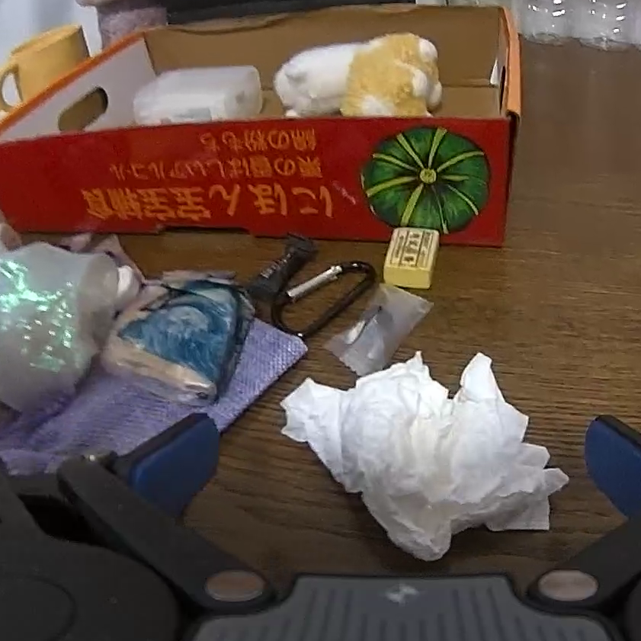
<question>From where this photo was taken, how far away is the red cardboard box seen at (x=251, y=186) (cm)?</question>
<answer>27.3 cm</answer>
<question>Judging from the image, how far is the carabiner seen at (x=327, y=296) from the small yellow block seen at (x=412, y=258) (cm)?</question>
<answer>4.3 cm</answer>
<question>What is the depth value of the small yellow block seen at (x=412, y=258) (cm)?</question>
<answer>26.1 cm</answer>
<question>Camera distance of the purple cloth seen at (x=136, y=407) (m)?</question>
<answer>0.193 m</answer>
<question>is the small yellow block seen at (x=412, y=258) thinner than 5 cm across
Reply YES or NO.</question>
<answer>YES</answer>
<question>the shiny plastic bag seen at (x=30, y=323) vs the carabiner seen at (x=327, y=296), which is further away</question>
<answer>the carabiner</answer>
